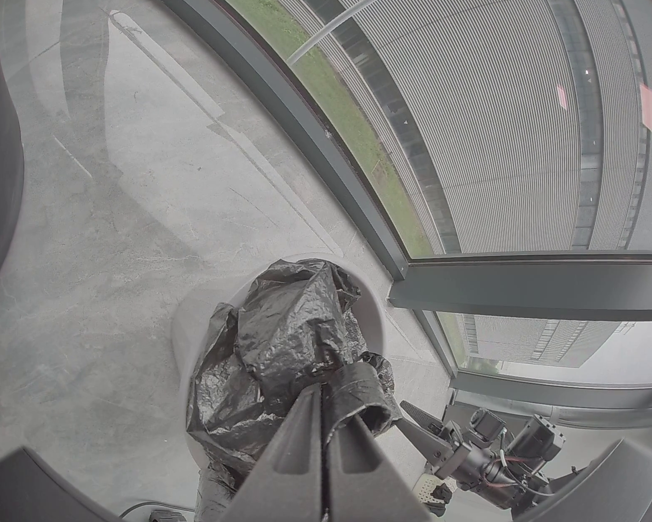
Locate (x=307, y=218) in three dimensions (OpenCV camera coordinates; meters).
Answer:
(-0.040, -0.095, 0.485)

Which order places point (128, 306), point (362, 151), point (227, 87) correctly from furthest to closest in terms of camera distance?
point (362, 151) > point (227, 87) > point (128, 306)

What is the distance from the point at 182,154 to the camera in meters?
0.29

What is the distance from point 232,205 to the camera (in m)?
0.36

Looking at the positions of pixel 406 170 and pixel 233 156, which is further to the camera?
pixel 406 170

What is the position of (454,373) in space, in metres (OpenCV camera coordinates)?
(1.057, 0.902, 1.482)

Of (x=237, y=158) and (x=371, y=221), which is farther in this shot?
(x=371, y=221)

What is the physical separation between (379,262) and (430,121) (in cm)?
43.0

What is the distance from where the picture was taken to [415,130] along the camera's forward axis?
41.6 cm

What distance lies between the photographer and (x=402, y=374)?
2.725 feet

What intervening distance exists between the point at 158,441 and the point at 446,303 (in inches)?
29.66

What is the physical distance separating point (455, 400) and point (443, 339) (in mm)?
1141

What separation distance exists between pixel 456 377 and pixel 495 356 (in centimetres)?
54.5

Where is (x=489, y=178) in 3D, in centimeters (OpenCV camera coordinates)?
(40.6, -21.0, 45.0)

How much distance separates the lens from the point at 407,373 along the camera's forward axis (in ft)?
2.87

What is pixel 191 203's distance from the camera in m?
0.31

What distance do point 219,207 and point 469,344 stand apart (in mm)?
1519

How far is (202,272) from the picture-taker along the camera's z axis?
319 millimetres

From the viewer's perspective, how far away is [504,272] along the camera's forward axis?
525mm

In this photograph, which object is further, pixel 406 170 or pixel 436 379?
pixel 436 379

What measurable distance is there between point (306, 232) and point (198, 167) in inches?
10.00

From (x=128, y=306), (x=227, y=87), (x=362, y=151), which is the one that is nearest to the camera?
(x=128, y=306)

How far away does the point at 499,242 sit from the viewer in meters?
0.53
